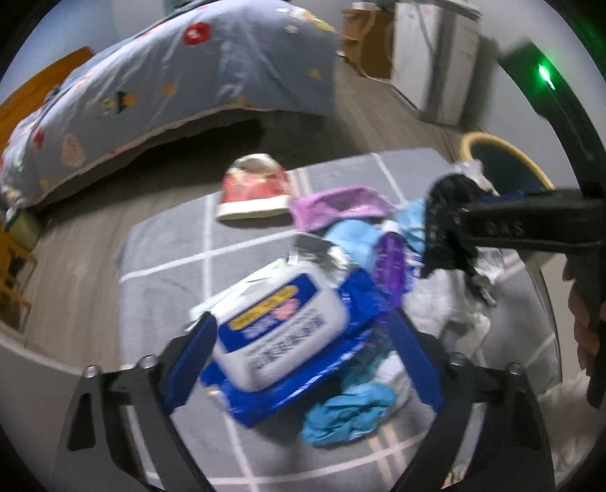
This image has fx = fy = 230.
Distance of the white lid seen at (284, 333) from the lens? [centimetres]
Its depth is about 15.2 centimetres.
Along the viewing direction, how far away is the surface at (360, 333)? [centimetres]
About 16.0 centimetres from the camera.
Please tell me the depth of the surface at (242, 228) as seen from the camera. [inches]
The camera is 10.8 inches from the surface at (242, 228).
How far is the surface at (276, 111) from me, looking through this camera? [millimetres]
Maybe 545 millimetres.
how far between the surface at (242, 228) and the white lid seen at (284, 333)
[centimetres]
I get 15.9 centimetres.
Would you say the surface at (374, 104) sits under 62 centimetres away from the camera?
no
